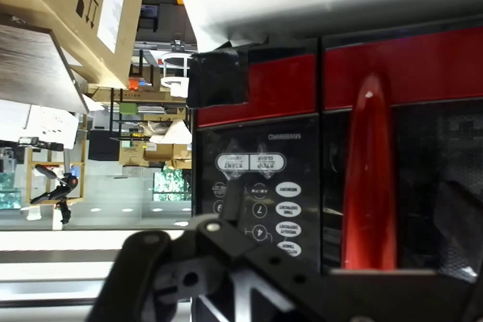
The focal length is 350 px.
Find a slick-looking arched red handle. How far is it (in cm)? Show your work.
Location: (370, 177)
Opposite edges: (346, 170), (393, 170)
Size in the image = 393 - 346 = 47 px
Real size ≈ 2.3 cm
Distance = focal length * real size / size in the image = 350 * 2.3 / 47 = 17.1 cm
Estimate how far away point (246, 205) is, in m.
0.233
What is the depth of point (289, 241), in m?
0.221
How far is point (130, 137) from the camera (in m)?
2.829
